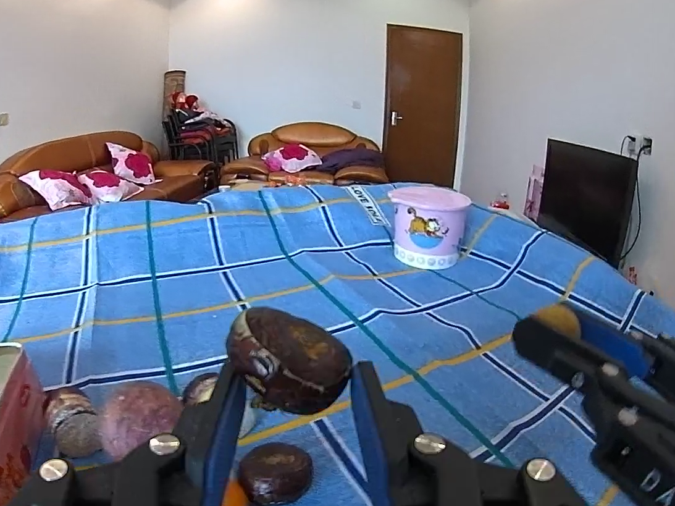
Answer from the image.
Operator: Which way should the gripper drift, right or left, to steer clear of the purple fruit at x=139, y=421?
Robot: Right
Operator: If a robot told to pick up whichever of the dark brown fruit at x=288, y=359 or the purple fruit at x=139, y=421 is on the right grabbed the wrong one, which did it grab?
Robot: The purple fruit
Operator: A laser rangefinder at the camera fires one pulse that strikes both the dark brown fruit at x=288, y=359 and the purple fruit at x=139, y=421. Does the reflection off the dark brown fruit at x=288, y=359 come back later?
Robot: No
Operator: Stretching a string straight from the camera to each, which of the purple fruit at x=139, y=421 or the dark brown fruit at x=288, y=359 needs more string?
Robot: The purple fruit
